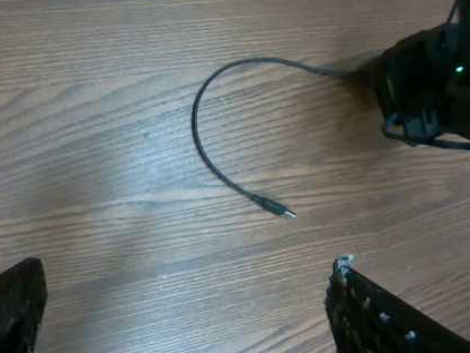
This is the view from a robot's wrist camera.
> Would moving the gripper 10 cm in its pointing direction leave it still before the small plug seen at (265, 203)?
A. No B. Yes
B. Yes
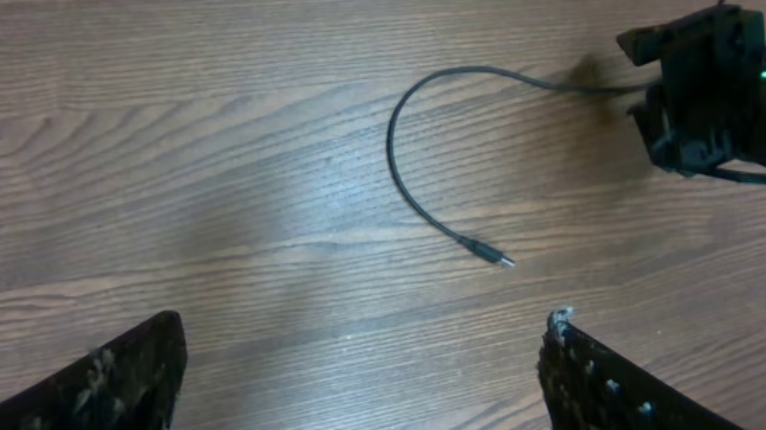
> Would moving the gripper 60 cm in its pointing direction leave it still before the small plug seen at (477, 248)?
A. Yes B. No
B. No
